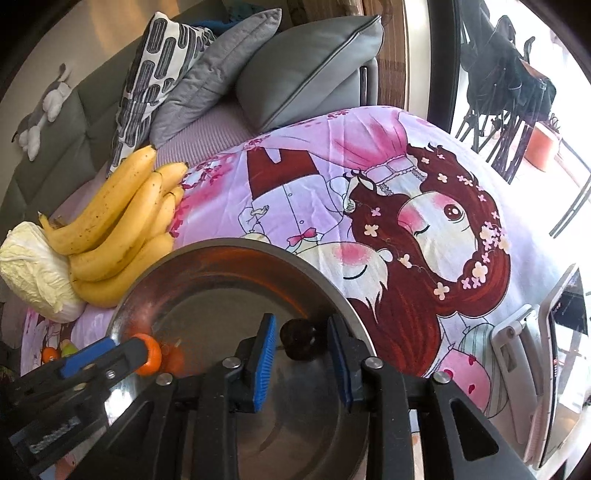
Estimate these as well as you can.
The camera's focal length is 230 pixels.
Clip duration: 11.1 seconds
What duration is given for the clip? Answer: The clip duration is 11.1 seconds.
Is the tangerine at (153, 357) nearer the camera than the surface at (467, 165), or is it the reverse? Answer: The tangerine at (153, 357).
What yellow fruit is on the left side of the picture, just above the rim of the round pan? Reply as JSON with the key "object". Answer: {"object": "bananas"}
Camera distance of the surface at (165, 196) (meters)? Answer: 0.238 metres.
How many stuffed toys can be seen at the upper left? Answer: Just one
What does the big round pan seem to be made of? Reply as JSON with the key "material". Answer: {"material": "metal"}
